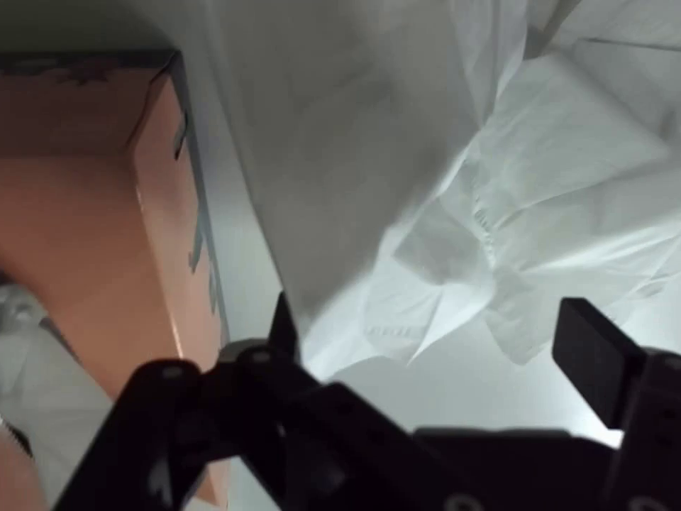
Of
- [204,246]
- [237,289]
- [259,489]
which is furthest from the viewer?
[259,489]

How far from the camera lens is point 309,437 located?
0.091 m

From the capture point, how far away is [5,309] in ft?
0.590

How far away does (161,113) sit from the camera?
7.81 inches

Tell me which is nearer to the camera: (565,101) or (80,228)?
(80,228)

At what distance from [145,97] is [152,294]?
0.242 ft

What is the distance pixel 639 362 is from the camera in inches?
4.90

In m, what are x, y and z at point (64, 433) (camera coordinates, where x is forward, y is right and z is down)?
(0.156, -0.083, 0.054)

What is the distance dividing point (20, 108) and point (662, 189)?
0.326 m

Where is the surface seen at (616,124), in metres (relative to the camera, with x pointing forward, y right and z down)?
(0.296, 0.156, -0.074)

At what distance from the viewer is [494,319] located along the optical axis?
36.3 cm

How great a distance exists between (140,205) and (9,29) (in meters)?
0.148

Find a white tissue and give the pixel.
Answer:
(347,178)

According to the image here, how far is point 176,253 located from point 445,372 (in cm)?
27.8

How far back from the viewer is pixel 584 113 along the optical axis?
0.940 ft

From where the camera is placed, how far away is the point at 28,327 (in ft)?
0.579

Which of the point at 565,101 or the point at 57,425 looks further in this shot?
the point at 565,101

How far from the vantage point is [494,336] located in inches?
14.66
